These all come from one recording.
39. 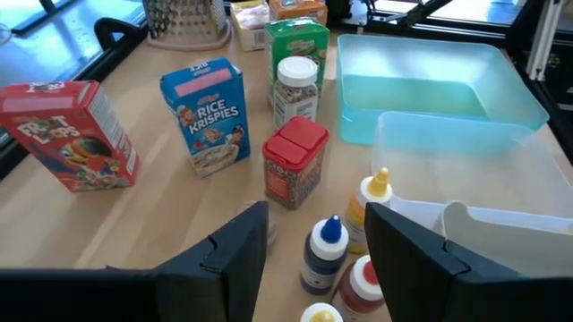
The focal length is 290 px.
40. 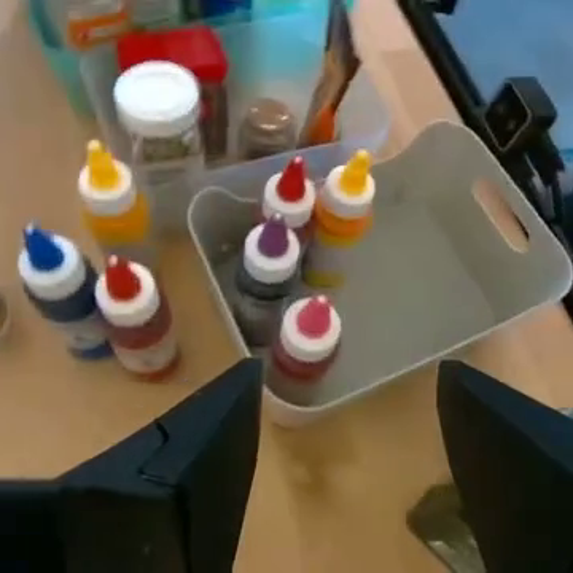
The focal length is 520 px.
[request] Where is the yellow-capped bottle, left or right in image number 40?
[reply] left
